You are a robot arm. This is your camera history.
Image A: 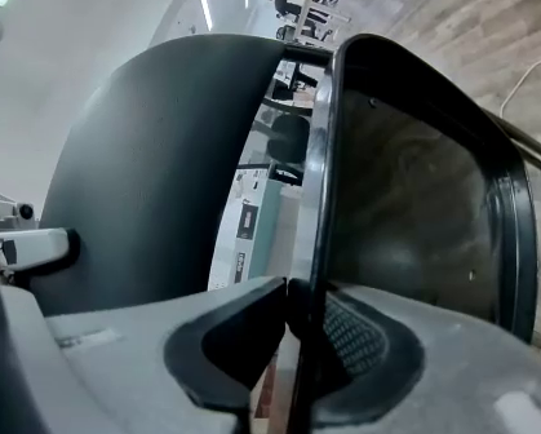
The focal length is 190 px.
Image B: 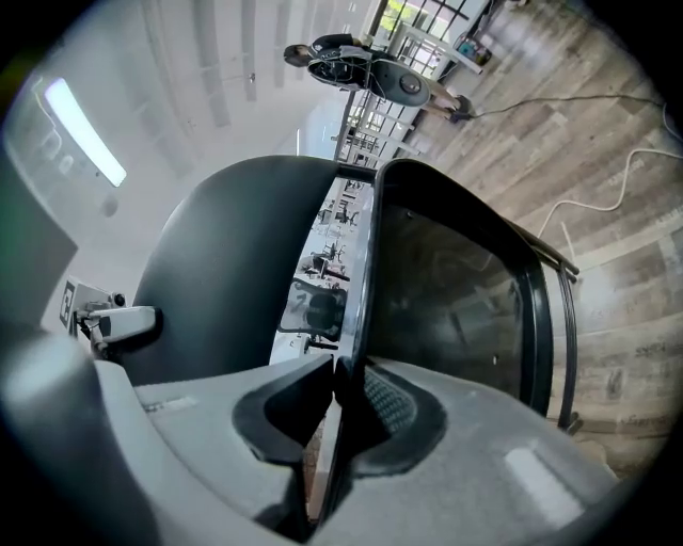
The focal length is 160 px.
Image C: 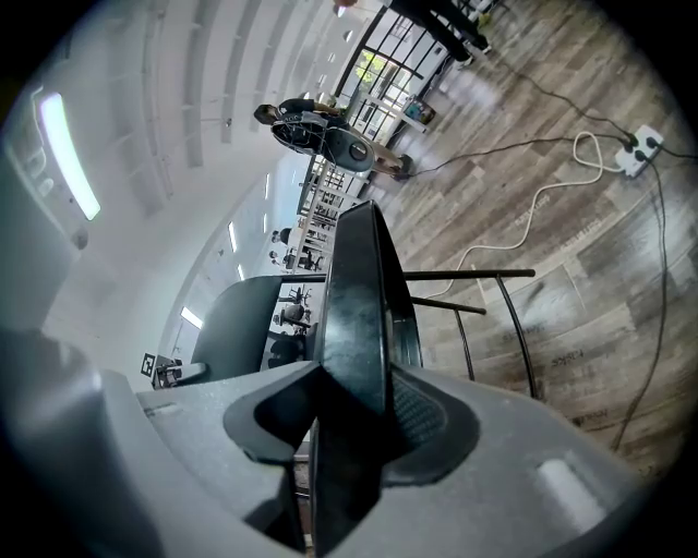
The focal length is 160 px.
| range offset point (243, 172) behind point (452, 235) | 2101 millimetres |
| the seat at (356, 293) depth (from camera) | 110 millimetres |
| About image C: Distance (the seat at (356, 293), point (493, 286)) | 683 millimetres |
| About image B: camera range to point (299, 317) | 1345 millimetres |
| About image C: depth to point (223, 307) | 322 millimetres |
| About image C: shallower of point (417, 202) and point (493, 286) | point (493, 286) |
